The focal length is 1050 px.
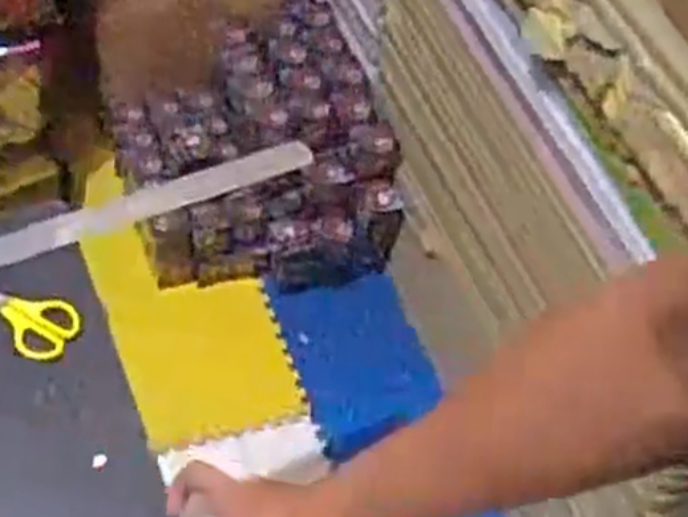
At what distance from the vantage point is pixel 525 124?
1325 millimetres

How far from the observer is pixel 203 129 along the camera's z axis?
167.9 centimetres

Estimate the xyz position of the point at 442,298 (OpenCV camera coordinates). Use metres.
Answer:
(0.144, 0.060, 1.593)

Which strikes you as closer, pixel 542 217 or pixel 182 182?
pixel 542 217

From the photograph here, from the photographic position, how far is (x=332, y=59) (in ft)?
5.461

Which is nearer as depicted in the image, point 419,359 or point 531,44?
point 531,44

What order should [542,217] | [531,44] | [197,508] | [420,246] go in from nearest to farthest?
[197,508], [531,44], [542,217], [420,246]

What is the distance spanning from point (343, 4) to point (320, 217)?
0.341m

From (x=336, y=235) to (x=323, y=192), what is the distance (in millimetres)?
77

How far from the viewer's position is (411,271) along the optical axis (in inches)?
64.20

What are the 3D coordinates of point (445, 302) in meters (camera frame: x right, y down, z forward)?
(0.147, 0.066, 1.593)

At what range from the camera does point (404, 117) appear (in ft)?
5.046

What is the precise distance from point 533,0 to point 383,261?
1.879 feet

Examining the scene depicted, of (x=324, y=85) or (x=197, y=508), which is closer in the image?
(x=197, y=508)

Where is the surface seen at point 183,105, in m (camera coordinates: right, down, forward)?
(-0.257, -0.245, 1.679)

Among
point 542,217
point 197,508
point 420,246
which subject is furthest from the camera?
point 420,246

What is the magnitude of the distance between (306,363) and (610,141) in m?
0.743

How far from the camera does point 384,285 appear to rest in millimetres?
1675

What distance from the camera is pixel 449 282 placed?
61.99 inches

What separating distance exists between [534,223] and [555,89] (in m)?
0.259

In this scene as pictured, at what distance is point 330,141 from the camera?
1.580m

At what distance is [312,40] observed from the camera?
168.9 cm

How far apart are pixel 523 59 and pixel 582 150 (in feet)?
0.481
